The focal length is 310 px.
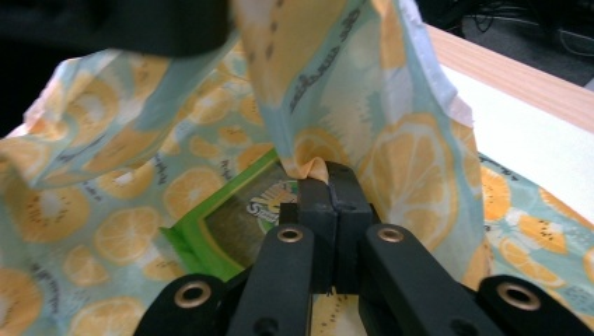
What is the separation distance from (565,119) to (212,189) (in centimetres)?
34.3

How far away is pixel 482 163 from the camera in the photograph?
232mm

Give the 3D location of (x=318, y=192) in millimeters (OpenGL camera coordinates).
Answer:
(7, -8, -92)

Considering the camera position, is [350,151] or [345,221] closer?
[345,221]

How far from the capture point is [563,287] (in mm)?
179

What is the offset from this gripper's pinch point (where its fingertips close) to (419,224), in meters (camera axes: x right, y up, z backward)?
(0.042, -0.017, -0.013)

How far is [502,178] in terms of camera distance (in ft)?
0.725

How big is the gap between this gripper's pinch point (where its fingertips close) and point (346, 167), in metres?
0.013

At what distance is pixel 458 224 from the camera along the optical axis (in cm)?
12.0

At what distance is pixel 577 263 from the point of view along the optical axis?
0.185 m

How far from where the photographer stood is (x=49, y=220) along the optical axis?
0.216 m

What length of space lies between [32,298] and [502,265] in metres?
0.292

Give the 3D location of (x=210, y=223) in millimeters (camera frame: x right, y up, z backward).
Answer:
(-60, -40, -215)

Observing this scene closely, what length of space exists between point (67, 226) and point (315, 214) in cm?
21.9

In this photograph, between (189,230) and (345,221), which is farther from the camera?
(189,230)

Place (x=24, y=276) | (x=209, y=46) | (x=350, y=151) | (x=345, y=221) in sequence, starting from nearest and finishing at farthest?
(x=209, y=46)
(x=345, y=221)
(x=350, y=151)
(x=24, y=276)

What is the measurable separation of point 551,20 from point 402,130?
1.669 metres

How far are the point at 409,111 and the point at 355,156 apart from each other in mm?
27

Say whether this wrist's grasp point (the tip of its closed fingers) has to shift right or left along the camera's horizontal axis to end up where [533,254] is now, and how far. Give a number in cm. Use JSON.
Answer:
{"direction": "right", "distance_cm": 14.1}

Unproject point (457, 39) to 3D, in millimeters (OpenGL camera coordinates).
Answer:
(210, 167, -394)

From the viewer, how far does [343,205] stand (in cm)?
8.3

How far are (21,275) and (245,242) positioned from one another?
0.142m

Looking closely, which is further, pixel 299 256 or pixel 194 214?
pixel 194 214

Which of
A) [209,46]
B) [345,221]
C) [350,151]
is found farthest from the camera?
[350,151]

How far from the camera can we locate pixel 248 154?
24.9cm

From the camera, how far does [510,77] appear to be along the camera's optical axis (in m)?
0.342

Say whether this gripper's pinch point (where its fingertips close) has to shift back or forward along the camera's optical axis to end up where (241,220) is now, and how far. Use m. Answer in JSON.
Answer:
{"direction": "forward", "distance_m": 0.104}
